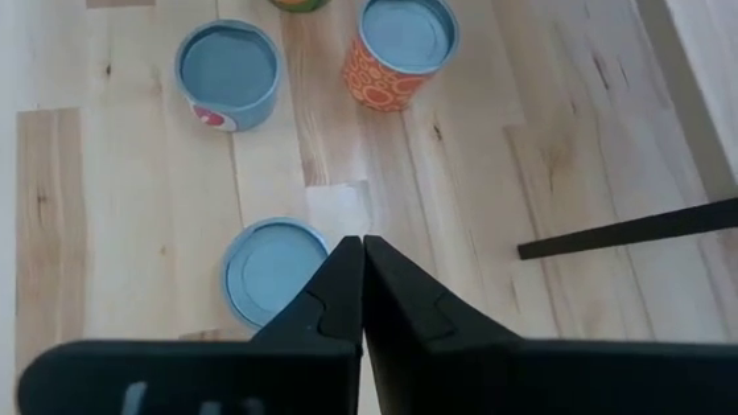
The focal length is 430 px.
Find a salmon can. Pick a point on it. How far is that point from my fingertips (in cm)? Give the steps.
Where the fingertips would meet: pixel (363, 257), depth ≈ 10.9 cm
Salmon can: pixel (404, 42), depth ≈ 26.8 cm
Forward = object depth − fingertip depth = 26.8 − 10.9 = 15.9 cm
Right of the fingertips ≈ 4.2 cm
Down from the fingertips ≈ -10.7 cm
Total distance = √(forward² + right² + down²) = √(15.9² + 4.2² + (-10.7)²) = 19.6 cm
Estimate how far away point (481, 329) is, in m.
0.062
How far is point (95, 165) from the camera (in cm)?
27.2
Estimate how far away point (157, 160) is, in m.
0.279
